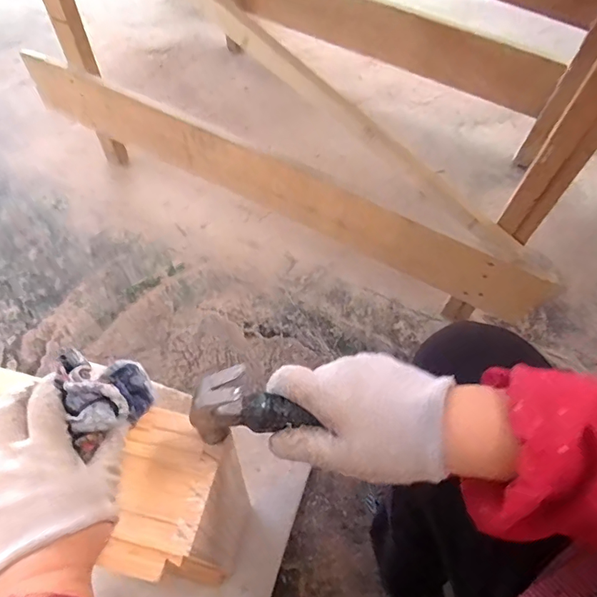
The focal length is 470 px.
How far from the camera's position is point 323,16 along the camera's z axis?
4.352 ft

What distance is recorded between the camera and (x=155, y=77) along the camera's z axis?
140.6cm

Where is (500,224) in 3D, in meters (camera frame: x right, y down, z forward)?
(0.309, -0.113, 0.712)

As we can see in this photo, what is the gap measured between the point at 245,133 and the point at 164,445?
108.7cm

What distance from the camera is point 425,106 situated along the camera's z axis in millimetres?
1412

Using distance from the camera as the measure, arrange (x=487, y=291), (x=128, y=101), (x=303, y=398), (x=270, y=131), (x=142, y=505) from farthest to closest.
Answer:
1. (x=270, y=131)
2. (x=128, y=101)
3. (x=487, y=291)
4. (x=142, y=505)
5. (x=303, y=398)

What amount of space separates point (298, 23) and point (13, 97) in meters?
0.831

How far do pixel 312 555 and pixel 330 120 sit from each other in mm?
686

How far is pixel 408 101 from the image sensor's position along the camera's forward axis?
55.94 inches

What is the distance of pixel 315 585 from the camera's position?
28.67 inches

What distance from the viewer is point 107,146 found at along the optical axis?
1.149 metres

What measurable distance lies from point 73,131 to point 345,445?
1315 mm

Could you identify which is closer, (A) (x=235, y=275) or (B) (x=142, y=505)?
(B) (x=142, y=505)

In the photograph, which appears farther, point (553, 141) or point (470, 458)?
point (553, 141)

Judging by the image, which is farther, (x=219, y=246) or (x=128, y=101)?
(x=219, y=246)

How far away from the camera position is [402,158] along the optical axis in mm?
689

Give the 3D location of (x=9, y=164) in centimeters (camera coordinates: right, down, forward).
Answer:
(-71.6, -33.2, 115.3)

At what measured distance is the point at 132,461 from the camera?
1.190ft

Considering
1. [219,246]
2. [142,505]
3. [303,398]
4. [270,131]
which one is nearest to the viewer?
[303,398]

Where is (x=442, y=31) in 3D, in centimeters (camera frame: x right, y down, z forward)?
(35.9, -66.5, 115.9)

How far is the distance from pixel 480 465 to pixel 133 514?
9.67 inches

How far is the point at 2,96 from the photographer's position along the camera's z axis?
1.272 metres

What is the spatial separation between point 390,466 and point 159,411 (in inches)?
7.79
